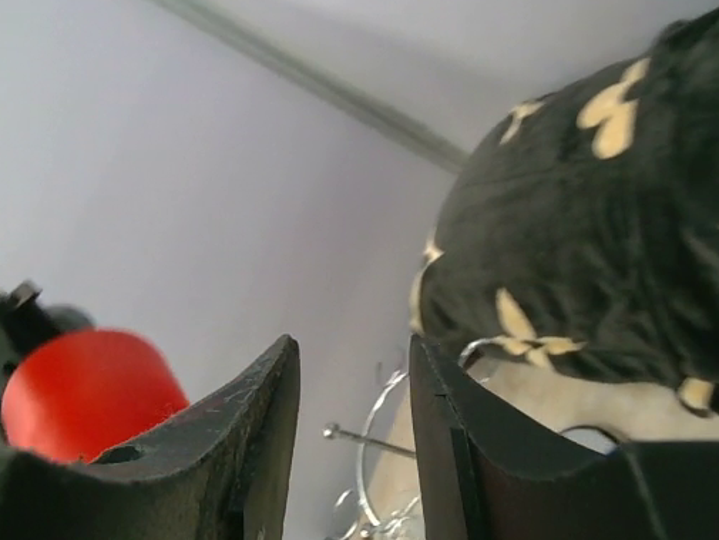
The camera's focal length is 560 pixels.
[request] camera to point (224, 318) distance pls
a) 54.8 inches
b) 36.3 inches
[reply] b
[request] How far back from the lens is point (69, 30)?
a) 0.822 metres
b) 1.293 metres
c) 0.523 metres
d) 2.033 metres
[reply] a
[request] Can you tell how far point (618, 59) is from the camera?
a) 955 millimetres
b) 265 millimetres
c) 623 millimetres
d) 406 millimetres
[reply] c
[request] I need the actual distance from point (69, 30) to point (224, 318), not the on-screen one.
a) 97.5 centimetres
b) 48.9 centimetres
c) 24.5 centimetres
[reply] b
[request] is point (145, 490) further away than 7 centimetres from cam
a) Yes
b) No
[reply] b
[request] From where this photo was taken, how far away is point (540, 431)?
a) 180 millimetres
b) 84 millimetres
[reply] b
